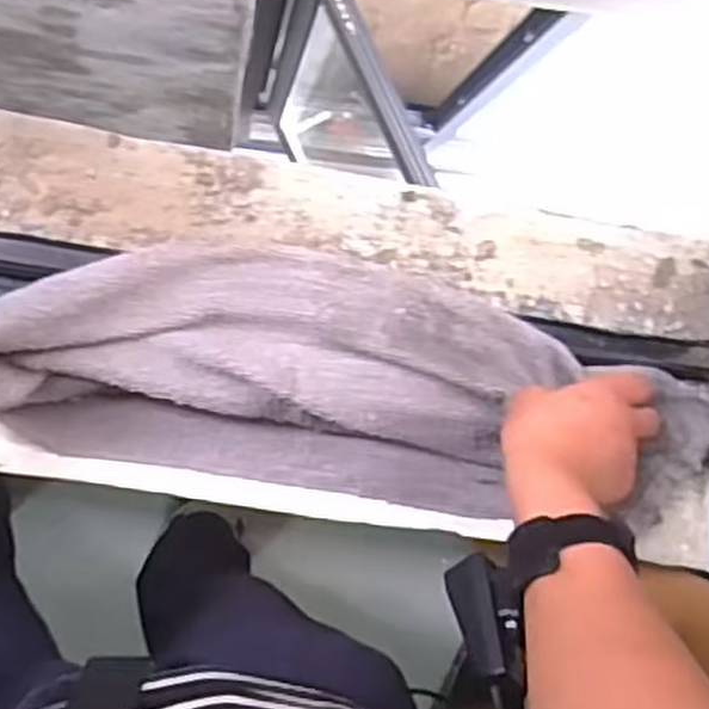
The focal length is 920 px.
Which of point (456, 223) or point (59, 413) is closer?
point (59, 413)

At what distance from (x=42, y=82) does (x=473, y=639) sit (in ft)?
6.864

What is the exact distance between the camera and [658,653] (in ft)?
1.276

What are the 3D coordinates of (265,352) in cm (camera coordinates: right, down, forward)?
(-5.8, -0.2, 60.1)

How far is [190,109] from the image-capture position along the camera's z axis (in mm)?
2428

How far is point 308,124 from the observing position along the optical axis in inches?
107.12

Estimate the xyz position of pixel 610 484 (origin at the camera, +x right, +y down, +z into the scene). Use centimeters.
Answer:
(15.0, 7.6, 54.5)

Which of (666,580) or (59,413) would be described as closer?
(59,413)

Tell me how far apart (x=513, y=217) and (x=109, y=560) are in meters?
0.838

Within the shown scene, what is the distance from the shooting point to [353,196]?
0.670 metres

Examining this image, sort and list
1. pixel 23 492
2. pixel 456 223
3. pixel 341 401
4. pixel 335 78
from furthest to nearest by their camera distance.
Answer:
pixel 335 78
pixel 23 492
pixel 456 223
pixel 341 401

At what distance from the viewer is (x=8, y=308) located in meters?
0.512

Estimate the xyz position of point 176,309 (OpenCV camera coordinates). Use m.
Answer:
(-0.115, -0.029, 0.595)

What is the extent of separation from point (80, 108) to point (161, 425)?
1.933 m

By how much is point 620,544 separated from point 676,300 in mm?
294

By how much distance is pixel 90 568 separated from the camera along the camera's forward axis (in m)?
1.281

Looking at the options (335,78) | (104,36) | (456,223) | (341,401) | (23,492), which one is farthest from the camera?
(335,78)

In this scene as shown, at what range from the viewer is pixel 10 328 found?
1.679 ft

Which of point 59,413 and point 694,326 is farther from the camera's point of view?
point 694,326

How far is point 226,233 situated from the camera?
65.7cm

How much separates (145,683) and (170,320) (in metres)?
0.226

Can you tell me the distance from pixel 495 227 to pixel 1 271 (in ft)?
1.146

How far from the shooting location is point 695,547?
697 mm
